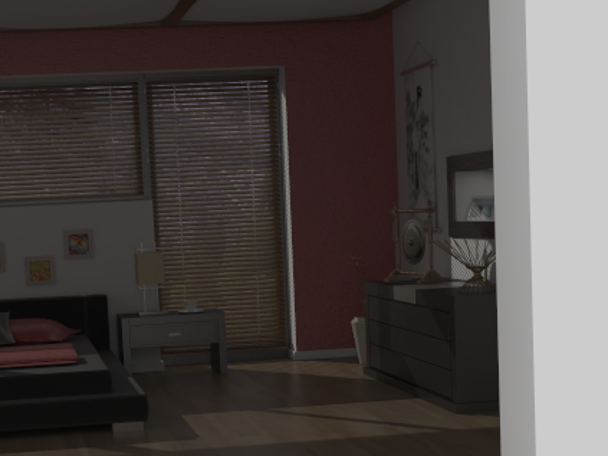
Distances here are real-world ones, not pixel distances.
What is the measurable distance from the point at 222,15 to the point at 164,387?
7.90ft

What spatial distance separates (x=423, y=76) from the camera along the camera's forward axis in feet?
28.5

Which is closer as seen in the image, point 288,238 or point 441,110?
point 441,110

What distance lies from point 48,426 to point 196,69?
11.6 ft

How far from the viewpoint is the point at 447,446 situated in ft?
18.9

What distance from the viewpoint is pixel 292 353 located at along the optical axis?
30.4ft

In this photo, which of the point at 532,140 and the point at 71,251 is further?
the point at 71,251

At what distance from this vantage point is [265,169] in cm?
941

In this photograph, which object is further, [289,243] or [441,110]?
[289,243]

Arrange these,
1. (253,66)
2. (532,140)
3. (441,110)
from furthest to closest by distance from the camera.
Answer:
(253,66) → (441,110) → (532,140)

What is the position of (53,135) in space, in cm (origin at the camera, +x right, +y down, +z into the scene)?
(-177, -66, 901)

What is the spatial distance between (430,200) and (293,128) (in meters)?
1.19

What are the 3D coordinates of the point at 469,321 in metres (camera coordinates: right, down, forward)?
(0.85, 0.48, 6.66)

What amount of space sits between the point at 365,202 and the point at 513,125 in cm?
649

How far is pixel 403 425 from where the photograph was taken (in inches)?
250

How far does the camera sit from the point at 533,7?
9.09 ft

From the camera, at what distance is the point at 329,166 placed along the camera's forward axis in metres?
9.27

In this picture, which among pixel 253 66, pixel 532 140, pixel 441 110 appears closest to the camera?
pixel 532 140

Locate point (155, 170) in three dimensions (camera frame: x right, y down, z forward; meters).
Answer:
(-1.06, -0.41, 9.18)

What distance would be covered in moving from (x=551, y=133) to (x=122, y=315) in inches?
242

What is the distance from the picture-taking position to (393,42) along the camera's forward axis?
30.7 ft

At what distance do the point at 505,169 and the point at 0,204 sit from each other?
6.53m

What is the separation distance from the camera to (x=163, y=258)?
8.61 m
